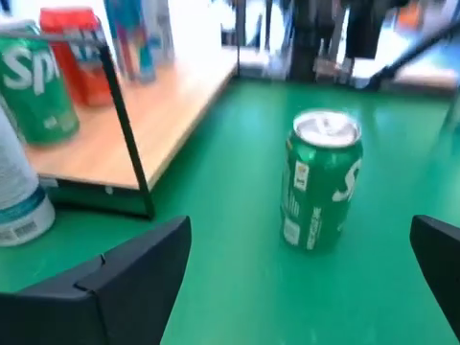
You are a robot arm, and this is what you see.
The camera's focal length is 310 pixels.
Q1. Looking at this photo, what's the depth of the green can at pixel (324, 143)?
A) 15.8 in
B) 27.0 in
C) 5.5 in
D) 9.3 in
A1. D) 9.3 in

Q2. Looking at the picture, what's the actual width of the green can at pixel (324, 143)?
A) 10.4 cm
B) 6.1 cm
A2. B) 6.1 cm

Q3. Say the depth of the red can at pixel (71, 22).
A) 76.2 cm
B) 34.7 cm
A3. B) 34.7 cm

